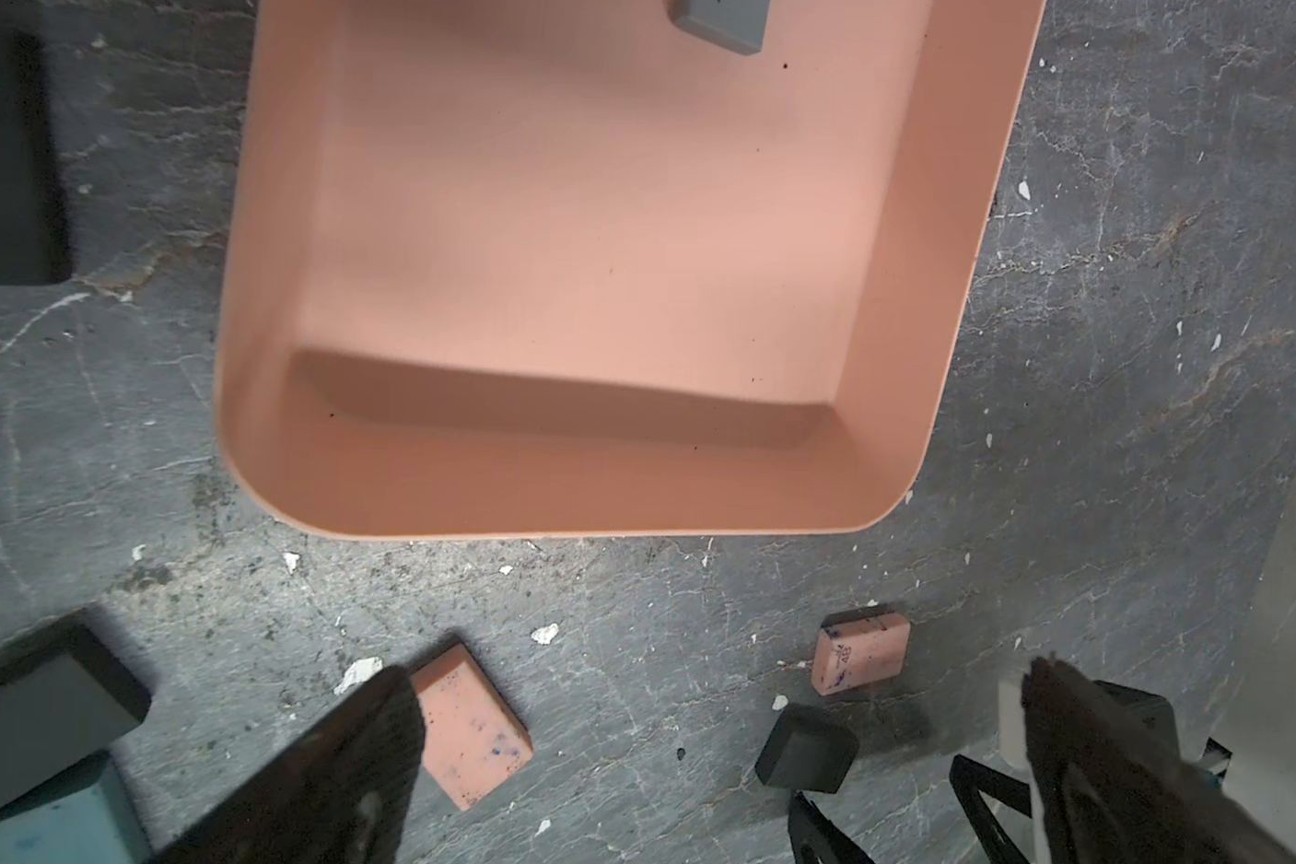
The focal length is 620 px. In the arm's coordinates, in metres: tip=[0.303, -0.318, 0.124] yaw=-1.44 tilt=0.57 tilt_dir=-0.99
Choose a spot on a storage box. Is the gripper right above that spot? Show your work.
Storage box: at (924, 262)
Spot straight below the gripper: (586, 520)
Error right in the image ≈ 0.119 m
Error up in the image ≈ 0.054 m
Image right, in the arm's axes = (cos(yaw), sin(yaw)) = (cos(-1.44), sin(-1.44)) = (0.130, -0.991)
Image up, in the arm's axes = (-sin(yaw), cos(yaw)) = (0.991, 0.130)
Move = error right × image right + error up × image up = 0.119 × (0.130, -0.991) + 0.054 × (0.991, 0.130) = (0.069, -0.111) m
Goal = tip + move = (0.303, -0.318) + (0.069, -0.111) = (0.372, -0.429) m
Distance to move = √(0.069² + (-0.111)²) = 0.131 m
Lined up (within 0.02 m)? 0.131 ≥ 0.02, so no
